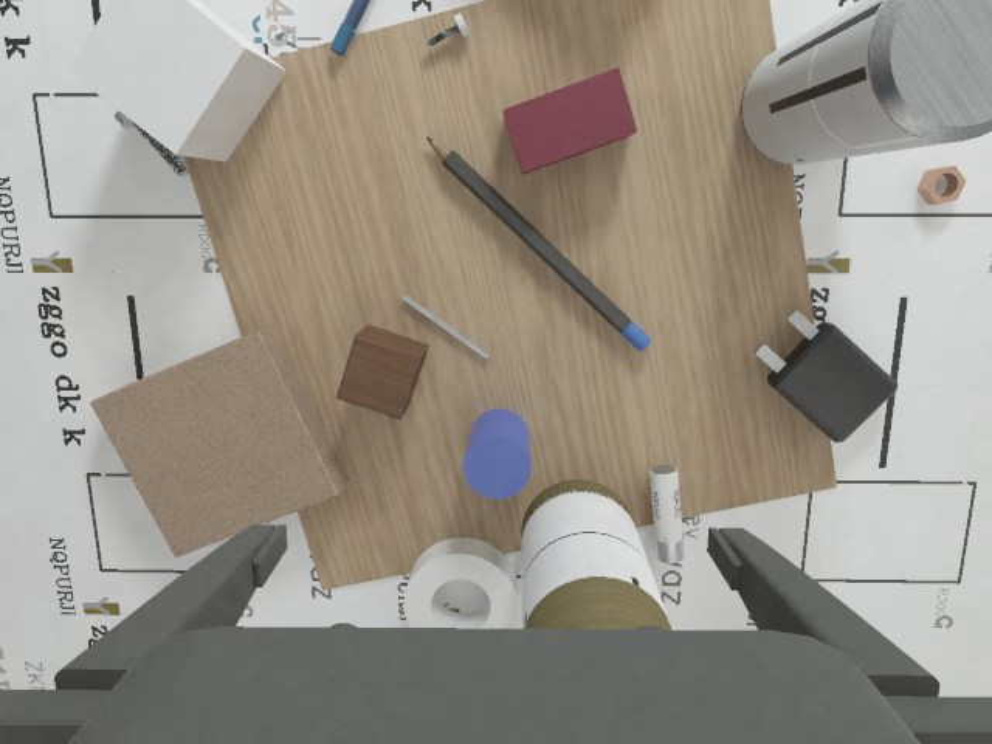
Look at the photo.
By how much, and which way, is the driver bit off to the side of the gripper? Reply in plain English. To be in line with the driver bit, the fingertips should slide 0.03 metres left.
Tell me whether the can at pixel (x=874, y=82) is left or right of the end effector. Reply in plain English. To grasp the can at pixel (x=874, y=82), the jaws have to slide right.
What left-right and up-down translation of the end effector aligns it with the bottle, leaving depth alone? Reply in plain English. In the wrist camera view, aligning the jaws with the bottle takes a move of 0.04 metres right and 0.08 metres down.
If the end effector should aim straight at the pencil at pixel (x=540, y=245), what in-plane move is needed? Reply in plain English. Lining the jaws up with the pencil at pixel (x=540, y=245) requires a translation of 0.02 metres right and 0.05 metres up.
Depth reading at the driver bit? Reply in plain English. The depth of the driver bit is 0.36 metres.
fingertips—the block at pixel (x=571, y=121) distance? Reply in plain English. The straight-line distance between the gripper tips and the block at pixel (x=571, y=121) is 0.23 metres.
Looking at this frame, should the TCP go left to align with the cube at pixel (x=382, y=371)? Yes or no? yes
how far is pixel (x=72, y=360) off the gripper centerline, left or right? Reply in plain English. Laterally, pixel (x=72, y=360) lies away from the gripper tips by 0.22 metres left.
